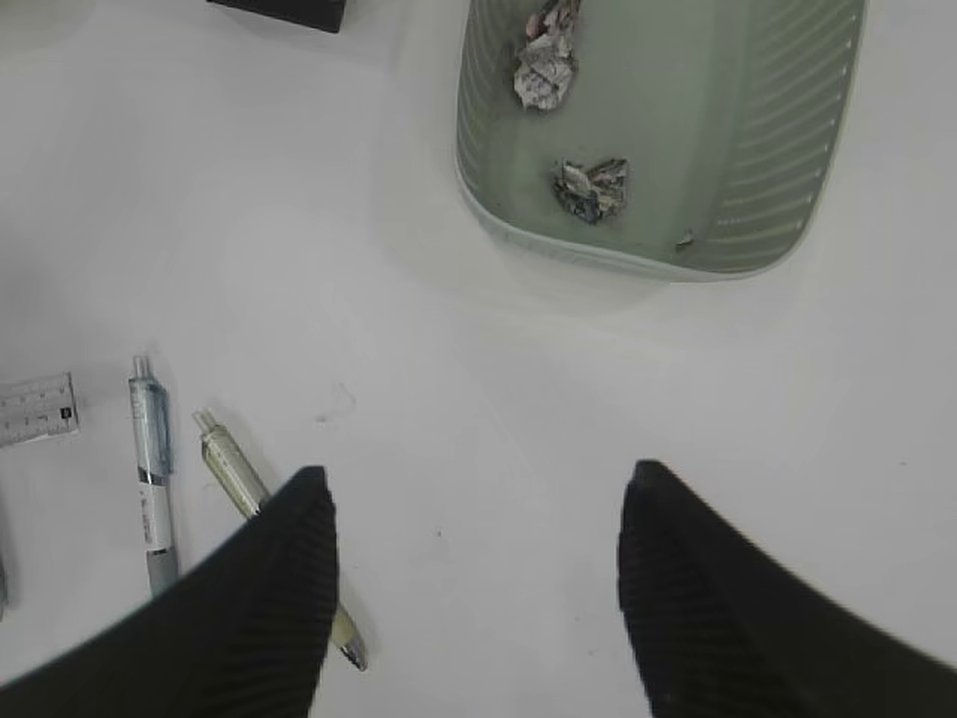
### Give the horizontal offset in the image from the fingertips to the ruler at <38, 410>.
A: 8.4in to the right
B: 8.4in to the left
B: 8.4in to the left

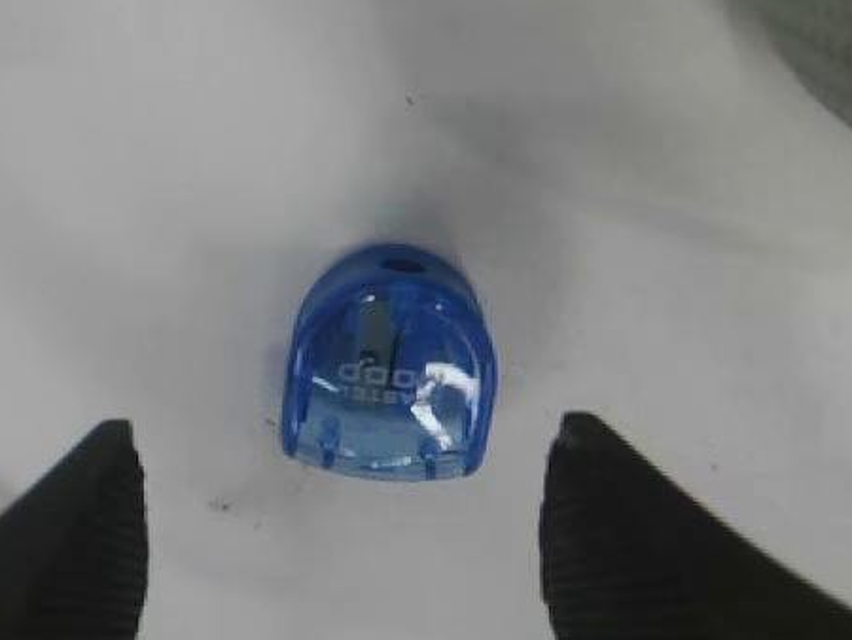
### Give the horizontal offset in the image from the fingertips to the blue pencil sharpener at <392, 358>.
0.4in to the right

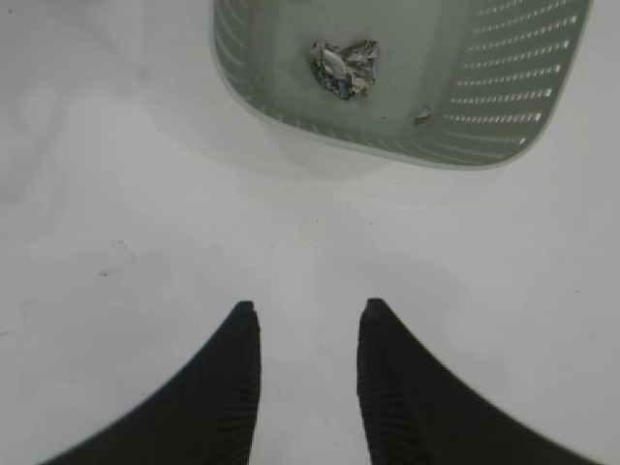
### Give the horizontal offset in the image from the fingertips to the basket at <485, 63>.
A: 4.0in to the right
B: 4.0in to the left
A: 4.0in to the right

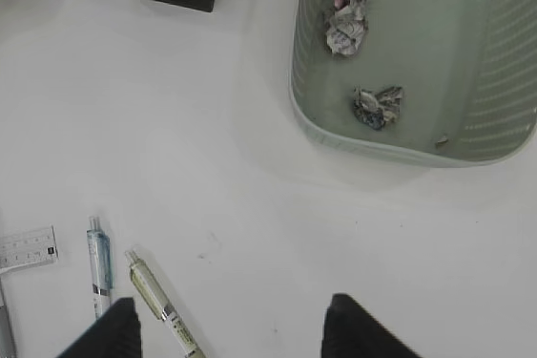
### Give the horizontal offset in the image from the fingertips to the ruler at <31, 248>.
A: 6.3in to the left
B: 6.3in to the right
A: 6.3in to the left

